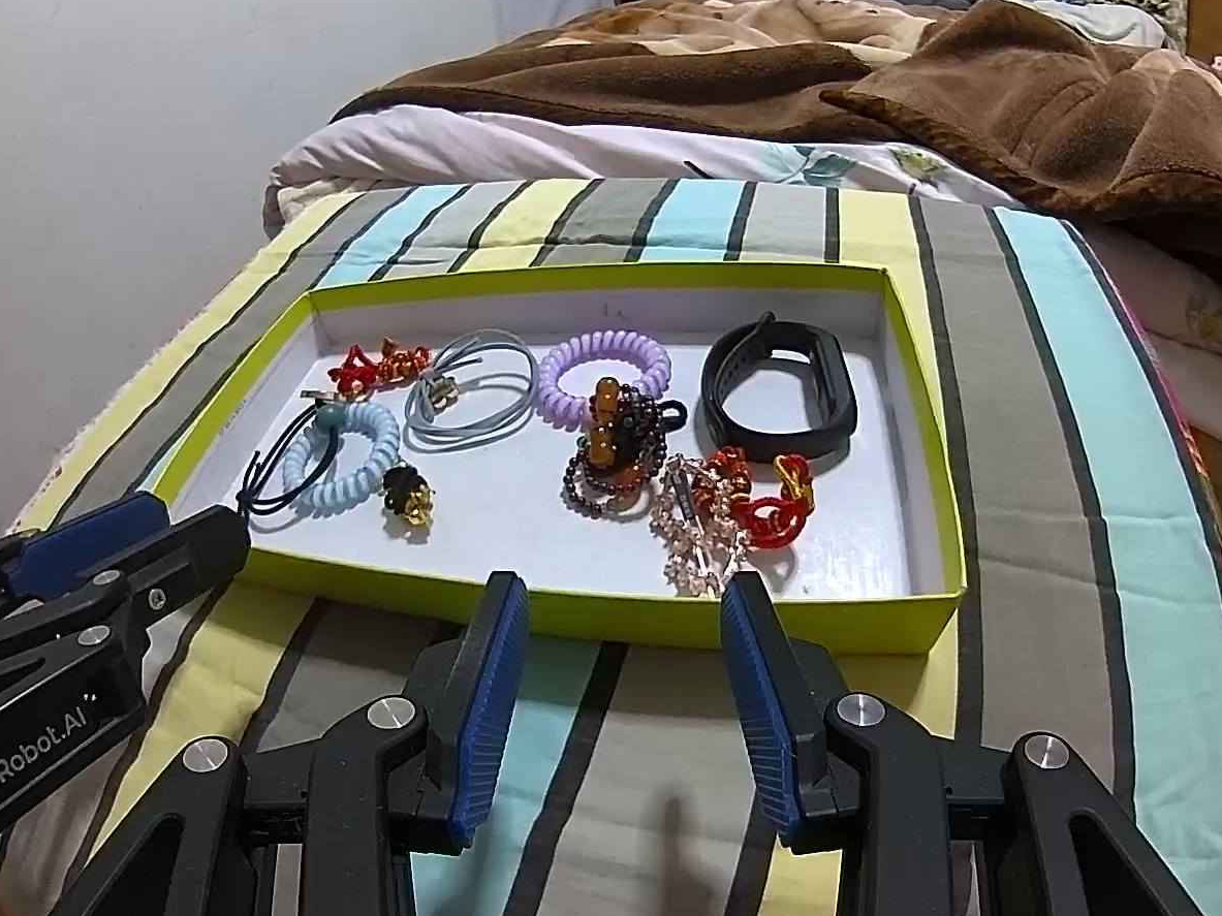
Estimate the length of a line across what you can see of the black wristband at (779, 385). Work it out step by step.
Actual size ≈ 5.4 cm
Opposite edges: (701, 389), (851, 382)
Size in the image = √((851 − 701)² + (389 − 382)²) = 150 px
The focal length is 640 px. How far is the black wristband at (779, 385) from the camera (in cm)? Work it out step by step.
Distance from the camera = focal length × actual size / size in the image = 640 × 5.4 / 150 = 23.0 cm
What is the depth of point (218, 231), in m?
1.145
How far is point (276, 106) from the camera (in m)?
1.158
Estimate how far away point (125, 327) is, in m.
1.006
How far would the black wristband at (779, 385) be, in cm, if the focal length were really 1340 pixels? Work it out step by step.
Distance from the camera = focal length × actual size / size in the image = 1340 × 5.4 / 150 = 48.2 cm
